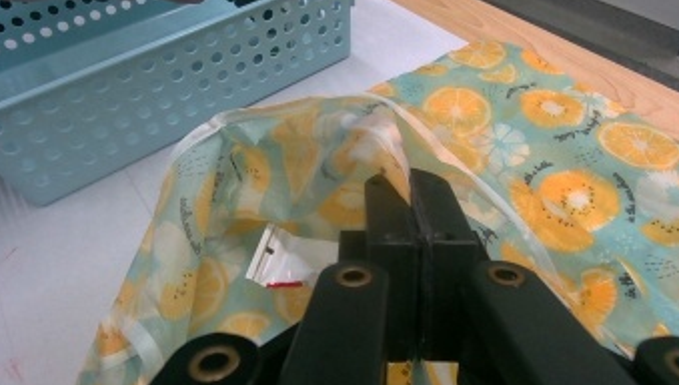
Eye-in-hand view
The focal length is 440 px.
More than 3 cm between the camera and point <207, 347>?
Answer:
yep
